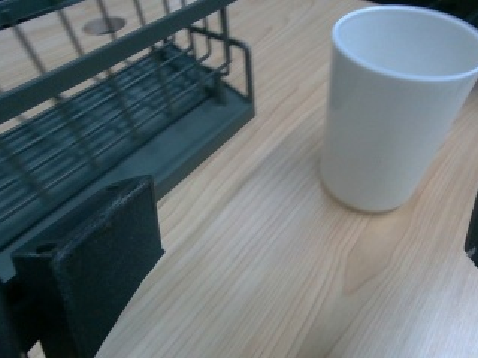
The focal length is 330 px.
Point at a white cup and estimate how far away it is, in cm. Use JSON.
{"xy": [411, 54], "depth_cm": 19.1}
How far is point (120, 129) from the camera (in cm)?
22.3
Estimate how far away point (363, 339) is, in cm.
16.2
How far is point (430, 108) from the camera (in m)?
0.144
